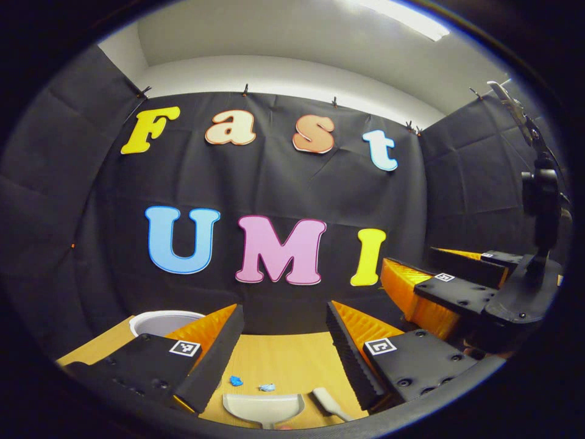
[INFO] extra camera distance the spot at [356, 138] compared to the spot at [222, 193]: 5.8 in
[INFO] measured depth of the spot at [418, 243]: 38.0 in
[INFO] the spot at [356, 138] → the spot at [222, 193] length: 30.7 in
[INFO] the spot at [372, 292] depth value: 34.8 in
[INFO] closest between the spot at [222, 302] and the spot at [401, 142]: the spot at [222, 302]
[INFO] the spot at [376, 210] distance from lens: 36.5 in
